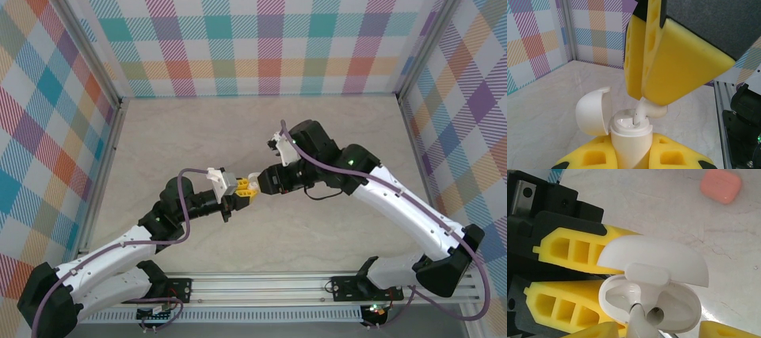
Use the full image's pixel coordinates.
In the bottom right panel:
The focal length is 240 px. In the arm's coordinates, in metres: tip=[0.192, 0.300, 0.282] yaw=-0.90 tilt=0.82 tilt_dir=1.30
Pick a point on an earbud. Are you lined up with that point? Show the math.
Earbud: at (639, 337)
Where the gripper would land if lowered straight down: (657, 333)
Offset right in the image ~ -0.005 m
Offset up in the image ~ -0.001 m
Image right, in the arm's axes = (cos(yaw), sin(yaw)) = (cos(-0.90), sin(-0.90)) = (0.622, -0.783)
Image up, in the arm's axes = (-sin(yaw), cos(yaw)) = (0.783, 0.622)
Move = offset right * image right + offset up * image up = -0.005 * (0.622, -0.783) + (-0.001) * (0.783, 0.622) = (-0.004, 0.003) m
Target = tip + move = (0.192, 0.300) + (-0.004, 0.003) = (0.188, 0.303) m
Length of the move = sqrt((-0.004)**2 + 0.003**2) = 0.005 m
Lined up (within 0.02 m)? 0.005 < 0.02, so yes
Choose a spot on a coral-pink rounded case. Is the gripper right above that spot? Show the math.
Coral-pink rounded case: at (721, 185)
Where the gripper would land if lowered straight down: (657, 333)
Offset right in the image ~ -0.042 m (as if seen from straight overhead; perspective puts the point's pixel right of the landing spot)
Offset up in the image ~ 0.162 m
Image right, in the arm's axes = (cos(yaw), sin(yaw)) = (cos(-0.90), sin(-0.90)) = (0.622, -0.783)
Image up, in the arm's axes = (-sin(yaw), cos(yaw)) = (0.783, 0.622)
Move = offset right * image right + offset up * image up = -0.042 * (0.622, -0.783) + 0.162 * (0.783, 0.622) = (0.101, 0.134) m
Target = tip + move = (0.192, 0.300) + (0.101, 0.134) = (0.293, 0.434) m
Length of the move = sqrt(0.101**2 + 0.134**2) = 0.168 m
Lined up (within 0.02 m)? 0.168 >= 0.02, so no
